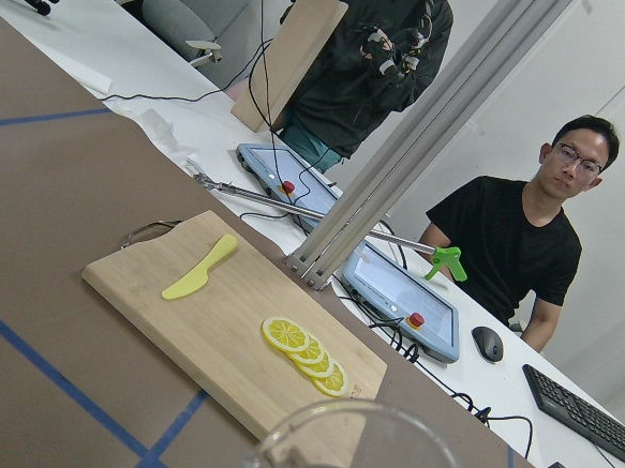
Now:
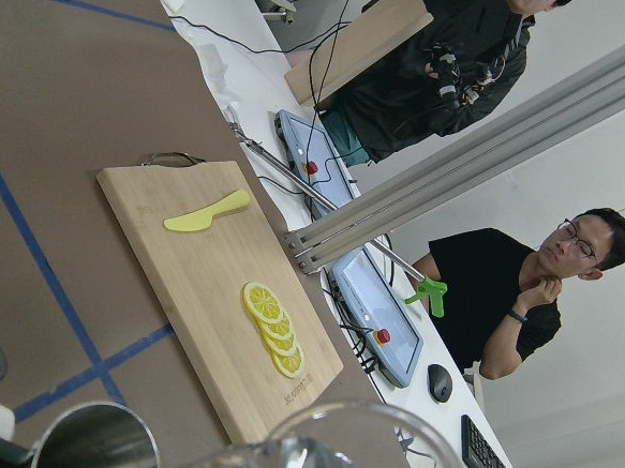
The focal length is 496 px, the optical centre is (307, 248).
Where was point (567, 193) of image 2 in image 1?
[540, 116]
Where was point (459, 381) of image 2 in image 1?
[507, 334]
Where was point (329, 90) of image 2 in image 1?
[278, 108]
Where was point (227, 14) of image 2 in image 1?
[156, 75]
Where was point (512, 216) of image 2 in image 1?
[497, 158]
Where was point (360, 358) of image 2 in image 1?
[402, 349]
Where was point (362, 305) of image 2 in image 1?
[385, 298]
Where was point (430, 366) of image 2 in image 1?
[473, 331]
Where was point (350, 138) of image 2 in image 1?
[315, 145]
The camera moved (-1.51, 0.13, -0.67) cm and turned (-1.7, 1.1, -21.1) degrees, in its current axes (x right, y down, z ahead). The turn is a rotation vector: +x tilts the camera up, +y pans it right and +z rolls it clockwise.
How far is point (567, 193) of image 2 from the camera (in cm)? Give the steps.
Same point in image 1: (540, 116)
Lens distortion: small
Without the rotation = (540, 116) rotated by (1.7, -1.1, 21.1) degrees = (564, 193)
Disparity in x = 564 − 567 = -3 px, too small to triangulate
Depth ≈ 231.6 cm
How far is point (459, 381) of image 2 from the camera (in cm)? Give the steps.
Same point in image 1: (507, 334)
Lens distortion: small
Without the rotation = (507, 334) rotated by (1.7, -1.1, 21.1) degrees = (454, 382)
Disparity in x = 454 − 459 = -5 px, too small to triangulate
Depth ≈ 138.9 cm
